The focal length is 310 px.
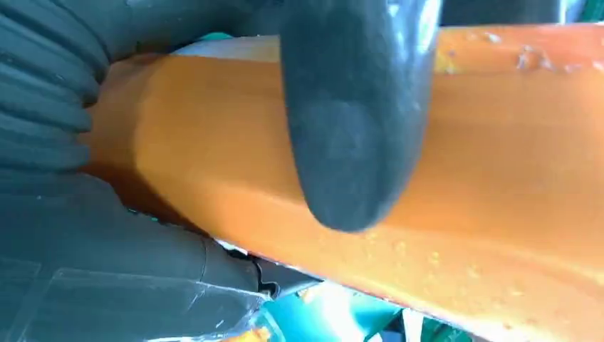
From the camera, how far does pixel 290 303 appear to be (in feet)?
1.48

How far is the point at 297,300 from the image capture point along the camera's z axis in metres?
0.46

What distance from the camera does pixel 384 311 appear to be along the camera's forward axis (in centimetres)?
66.3
